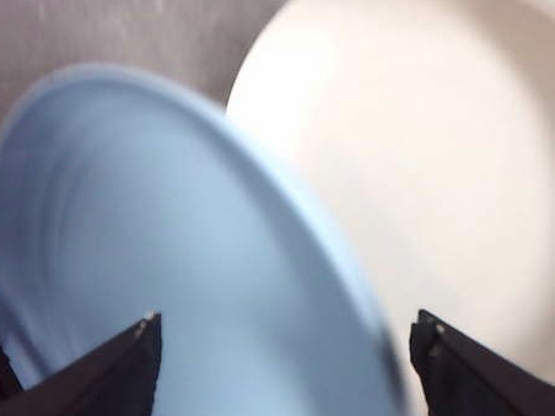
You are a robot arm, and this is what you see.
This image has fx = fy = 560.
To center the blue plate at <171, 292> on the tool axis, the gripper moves 0.044 metres to the left and 0.027 metres down.
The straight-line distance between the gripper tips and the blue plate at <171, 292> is 0.086 metres.
